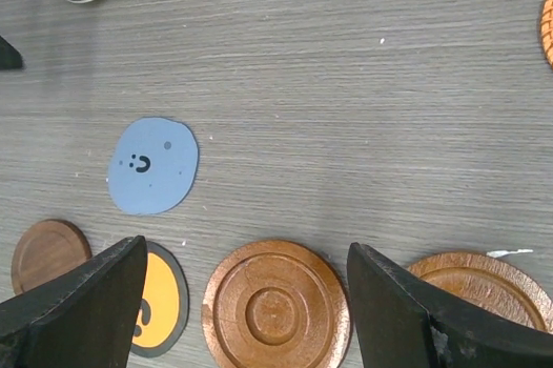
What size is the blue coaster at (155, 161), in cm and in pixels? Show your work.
Actual span ≈ 8.0 cm
Opposite edges: (153, 118), (153, 213)
Apparent span = 213 − 118 = 95 px
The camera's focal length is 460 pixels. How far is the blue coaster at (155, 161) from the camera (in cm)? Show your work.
Depth = focal length × actual span / apparent span = 460 × 8.0 / 95 = 38.7 cm
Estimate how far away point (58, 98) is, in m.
0.42
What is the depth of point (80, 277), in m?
0.11
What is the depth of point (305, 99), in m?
0.34
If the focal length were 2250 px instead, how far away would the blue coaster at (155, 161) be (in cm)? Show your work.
Depth = focal length × actual span / apparent span = 2250 × 8.0 / 95 = 189.5 cm
